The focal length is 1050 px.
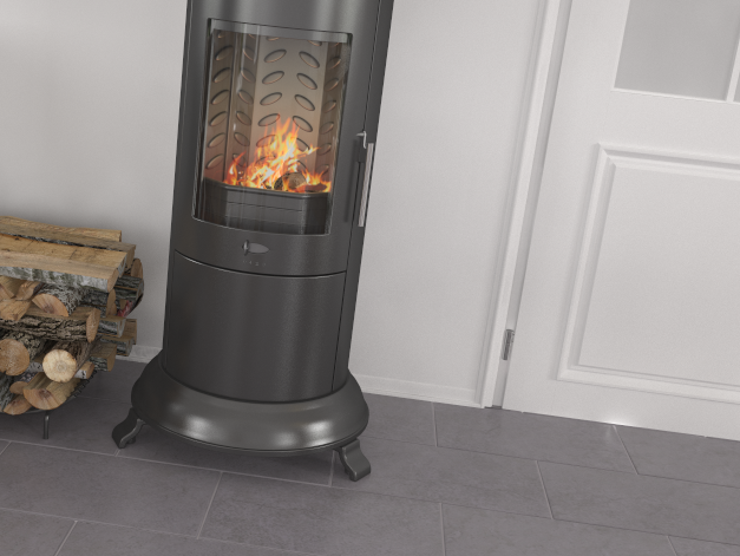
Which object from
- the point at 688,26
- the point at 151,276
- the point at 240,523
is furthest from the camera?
the point at 151,276

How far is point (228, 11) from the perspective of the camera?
215cm

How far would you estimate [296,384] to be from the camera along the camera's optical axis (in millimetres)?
2380

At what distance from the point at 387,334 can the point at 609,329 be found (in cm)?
60

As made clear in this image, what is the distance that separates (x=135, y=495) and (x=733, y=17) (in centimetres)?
187

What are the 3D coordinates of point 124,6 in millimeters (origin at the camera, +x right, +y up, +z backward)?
(-646, 716, -2715)

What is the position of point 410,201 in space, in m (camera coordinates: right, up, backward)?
(0.11, 0.21, -2.83)

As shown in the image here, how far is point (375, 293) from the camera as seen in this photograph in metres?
2.91

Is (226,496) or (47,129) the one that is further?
(47,129)

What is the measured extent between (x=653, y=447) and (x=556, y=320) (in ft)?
1.37

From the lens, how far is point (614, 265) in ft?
9.41

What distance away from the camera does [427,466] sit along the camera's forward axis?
2.56 metres

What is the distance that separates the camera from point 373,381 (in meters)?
2.97

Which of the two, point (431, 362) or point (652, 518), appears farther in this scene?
point (431, 362)

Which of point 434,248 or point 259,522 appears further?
point 434,248

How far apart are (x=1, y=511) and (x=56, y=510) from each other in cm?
11

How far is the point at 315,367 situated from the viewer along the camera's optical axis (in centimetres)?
240

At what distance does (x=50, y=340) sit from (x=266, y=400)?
552mm

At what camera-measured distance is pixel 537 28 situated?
8.87ft

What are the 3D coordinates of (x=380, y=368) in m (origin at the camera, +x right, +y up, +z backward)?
(0.03, -0.26, -2.97)

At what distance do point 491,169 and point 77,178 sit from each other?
1.13 m

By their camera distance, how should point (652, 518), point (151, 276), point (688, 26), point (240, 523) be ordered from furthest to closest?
point (151, 276), point (688, 26), point (652, 518), point (240, 523)

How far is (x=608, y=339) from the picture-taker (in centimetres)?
292
